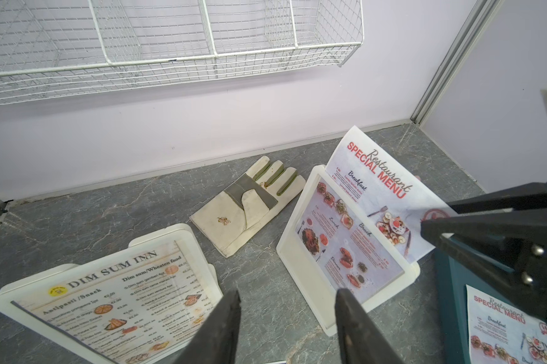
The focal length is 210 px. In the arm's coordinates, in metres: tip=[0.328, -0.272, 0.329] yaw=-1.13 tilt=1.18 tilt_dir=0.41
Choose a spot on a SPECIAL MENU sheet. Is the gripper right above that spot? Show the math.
SPECIAL MENU sheet: pixel (379, 181)
Going straight down, the gripper lands at: (271, 354)
Gap right in the image ≈ 0.098 m
Gap up in the image ≈ 0.111 m
Image right, in the arm's axes = (cos(yaw), sin(yaw)) = (cos(-1.13), sin(-1.13)) = (0.427, -0.904)
Image up, in the arm's axes = (-sin(yaw), cos(yaw)) = (0.904, 0.427)
Move = gap right × image right + gap up × image up = 0.098 × (0.427, -0.904) + 0.111 × (0.904, 0.427) = (0.142, -0.041) m
Goal = tip + move = (0.328, -0.272) + (0.142, -0.041) = (0.470, -0.313) m
Distance to move = √(0.142² + (-0.041)²) = 0.148 m
Lined up (within 0.02 m)? 0.148 ≥ 0.02, so no
